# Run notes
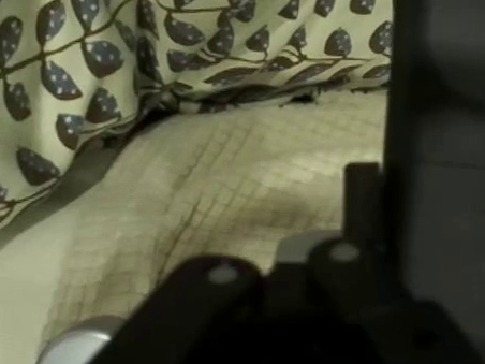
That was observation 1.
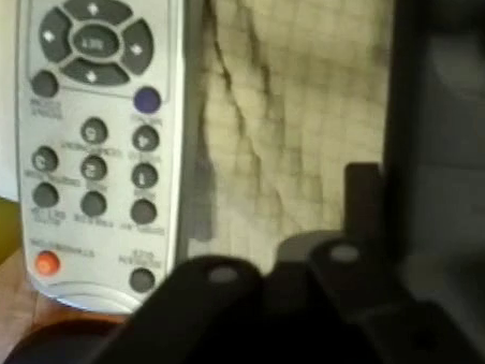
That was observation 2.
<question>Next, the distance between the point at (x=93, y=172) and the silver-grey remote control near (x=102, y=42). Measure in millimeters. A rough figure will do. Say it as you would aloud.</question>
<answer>thirty-six millimetres</answer>
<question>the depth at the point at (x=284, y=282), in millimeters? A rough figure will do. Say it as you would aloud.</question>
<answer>one hundred twenty-six millimetres</answer>
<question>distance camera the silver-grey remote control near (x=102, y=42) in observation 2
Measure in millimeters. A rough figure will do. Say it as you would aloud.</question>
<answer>two hundred eight millimetres</answer>
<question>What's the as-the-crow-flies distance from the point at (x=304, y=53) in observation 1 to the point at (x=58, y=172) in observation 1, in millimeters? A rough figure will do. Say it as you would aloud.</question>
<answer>one hundred fifteen millimetres</answer>
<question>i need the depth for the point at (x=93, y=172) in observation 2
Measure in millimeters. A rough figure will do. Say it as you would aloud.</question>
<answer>two hundred twenty-one millimetres</answer>
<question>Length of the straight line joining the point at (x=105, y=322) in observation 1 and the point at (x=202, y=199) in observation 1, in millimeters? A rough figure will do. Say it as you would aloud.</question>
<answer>seventy-seven millimetres</answer>
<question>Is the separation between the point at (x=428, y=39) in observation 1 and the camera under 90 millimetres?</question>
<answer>no</answer>
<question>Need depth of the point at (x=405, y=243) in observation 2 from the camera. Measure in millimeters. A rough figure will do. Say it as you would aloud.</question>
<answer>one hundred sixty-nine millimetres</answer>
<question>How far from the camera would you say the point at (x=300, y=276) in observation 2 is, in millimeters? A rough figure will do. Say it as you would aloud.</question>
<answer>one hundred twenty-seven millimetres</answer>
